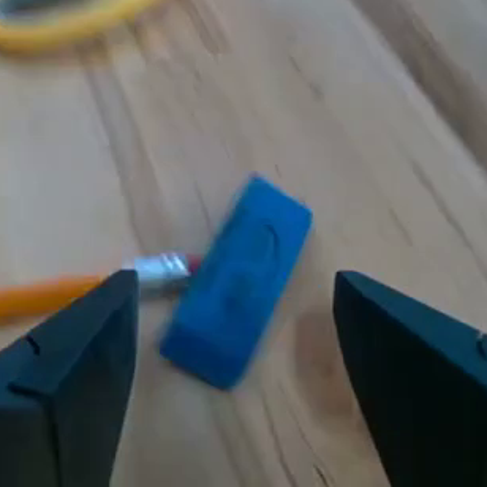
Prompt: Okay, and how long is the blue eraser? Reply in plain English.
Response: The length of the blue eraser is about 49mm.

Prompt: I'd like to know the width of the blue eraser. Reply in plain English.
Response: From the image, the width of the blue eraser is estimated at 20mm.

